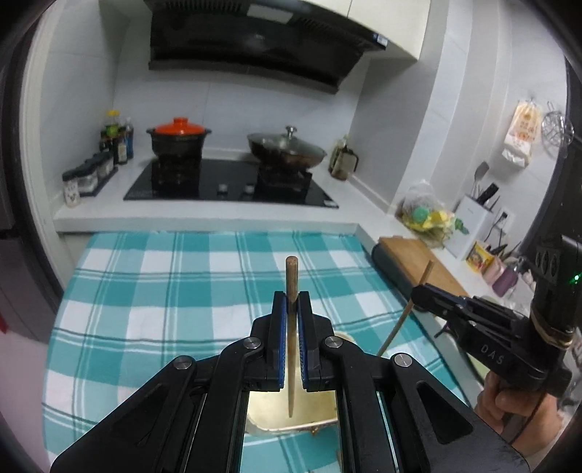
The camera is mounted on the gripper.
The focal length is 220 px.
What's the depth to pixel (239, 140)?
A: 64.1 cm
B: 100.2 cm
B

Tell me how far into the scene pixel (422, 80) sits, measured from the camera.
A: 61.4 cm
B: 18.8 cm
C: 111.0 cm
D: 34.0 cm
A

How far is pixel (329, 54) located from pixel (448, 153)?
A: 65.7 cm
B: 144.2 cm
A

